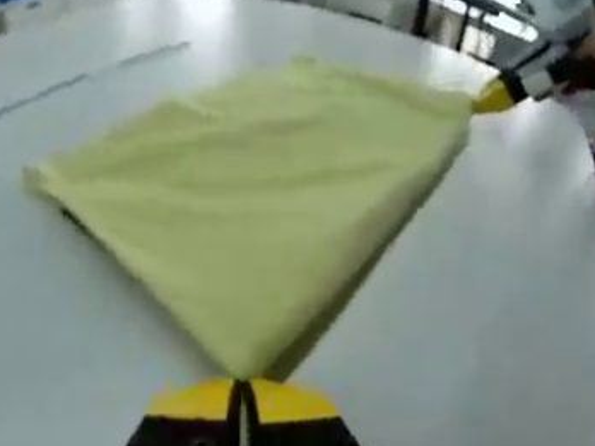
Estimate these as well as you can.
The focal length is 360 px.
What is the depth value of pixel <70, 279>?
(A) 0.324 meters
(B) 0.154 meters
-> B
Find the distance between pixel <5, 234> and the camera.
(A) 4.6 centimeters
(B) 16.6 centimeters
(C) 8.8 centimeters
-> B
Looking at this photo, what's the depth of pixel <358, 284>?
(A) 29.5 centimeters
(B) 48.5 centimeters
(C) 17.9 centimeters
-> C
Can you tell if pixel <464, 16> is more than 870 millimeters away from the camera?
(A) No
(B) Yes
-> B
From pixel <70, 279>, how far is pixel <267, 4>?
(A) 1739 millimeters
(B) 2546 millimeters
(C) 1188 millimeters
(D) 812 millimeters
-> D
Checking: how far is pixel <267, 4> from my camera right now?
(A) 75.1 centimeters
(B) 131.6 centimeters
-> A
